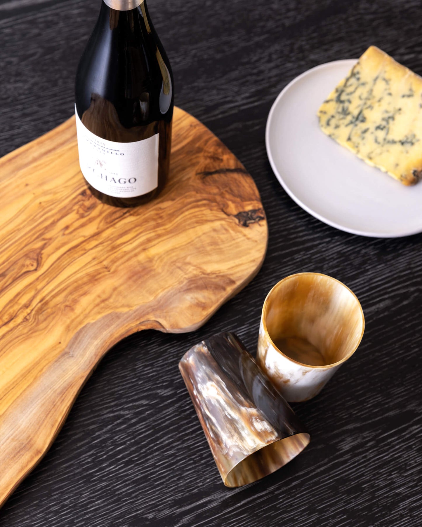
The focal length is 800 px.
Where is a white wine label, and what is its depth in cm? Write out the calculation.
Pixel: (118, 163)
Opposite edges: (78, 146), (157, 180)
Apparent size = √((157 - 78)² + (180 - 146)²) = 86 px
Real size ≈ 7.2 cm
Depth = focal length × real size / apparent size = 800 × 7.2 / 86 = 67.0 cm
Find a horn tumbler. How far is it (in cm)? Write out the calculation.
Pixel: (240, 411)
Opposite edges: (203, 341), (272, 471)
Apparent size = √((272 - 203)² + (471 - 341)²) = 147 px
Real size ≈ 11.1 cm
Depth = focal length × real size / apparent size = 800 × 11.1 / 147 = 60.4 cm
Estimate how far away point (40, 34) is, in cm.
85.2
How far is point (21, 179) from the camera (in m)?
0.74
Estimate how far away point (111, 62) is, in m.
0.64
